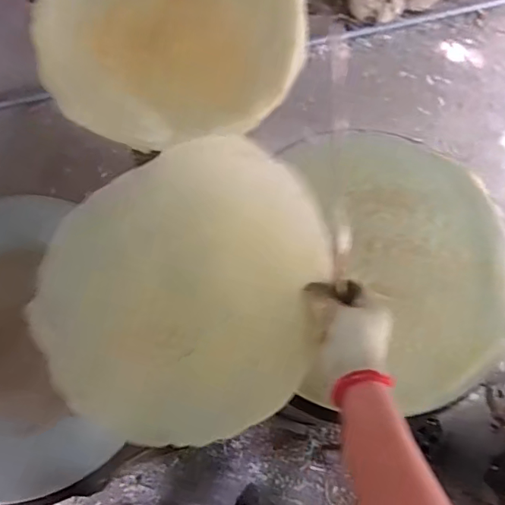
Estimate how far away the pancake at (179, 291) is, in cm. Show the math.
Edges: (183, 141), (183, 448)
Actual span: about 36.7 cm
Apparent span = 448 - 141 = 307 px
Focal length: about 500 px
Distance = focal length * actual span / apparent span = 500 * 36.7 / 307 = 59.8 cm
